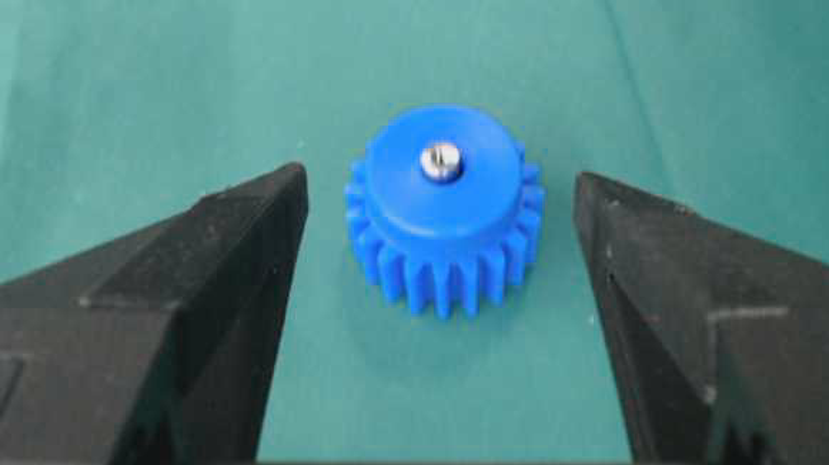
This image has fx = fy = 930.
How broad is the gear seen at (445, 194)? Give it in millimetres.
61 millimetres.
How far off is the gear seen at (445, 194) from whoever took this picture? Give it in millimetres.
282 millimetres.
